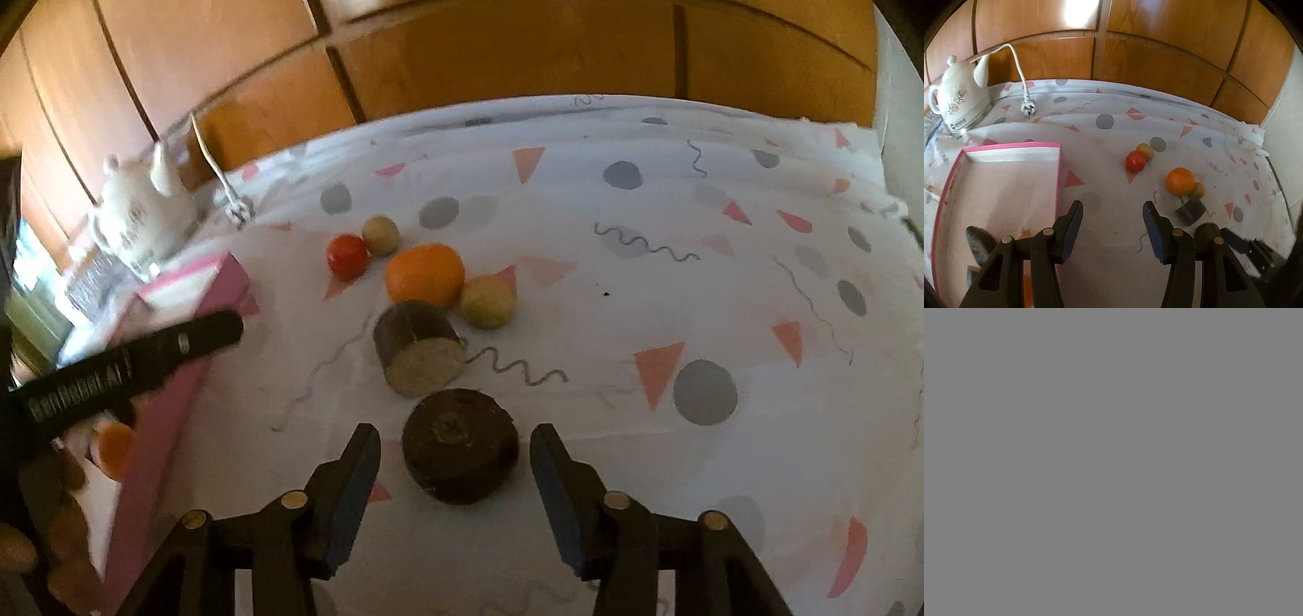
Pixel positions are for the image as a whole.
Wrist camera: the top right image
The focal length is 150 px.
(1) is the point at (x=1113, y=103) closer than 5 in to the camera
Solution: no
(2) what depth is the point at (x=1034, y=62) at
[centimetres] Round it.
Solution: Estimated at 26 cm.
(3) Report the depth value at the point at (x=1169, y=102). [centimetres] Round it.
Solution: The point at (x=1169, y=102) sits about 35 cm away.
